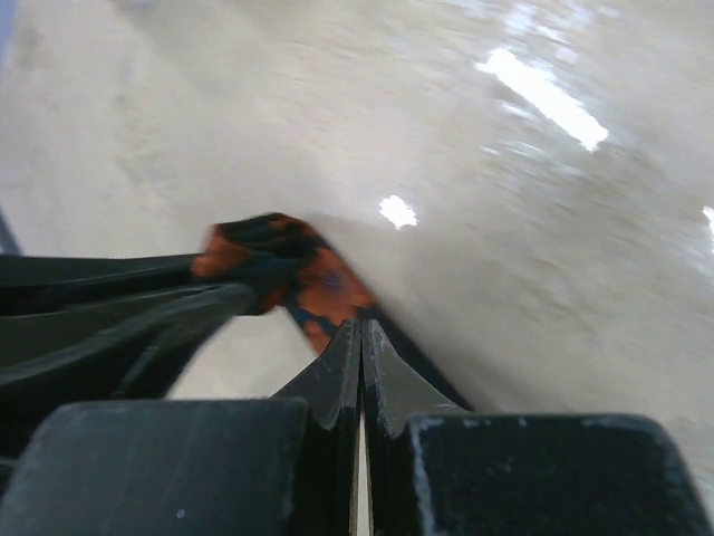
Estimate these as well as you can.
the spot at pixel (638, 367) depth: 144 mm.
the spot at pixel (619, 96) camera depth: 140 mm.
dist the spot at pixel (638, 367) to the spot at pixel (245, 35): 230 mm.
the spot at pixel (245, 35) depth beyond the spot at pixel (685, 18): 93 mm.
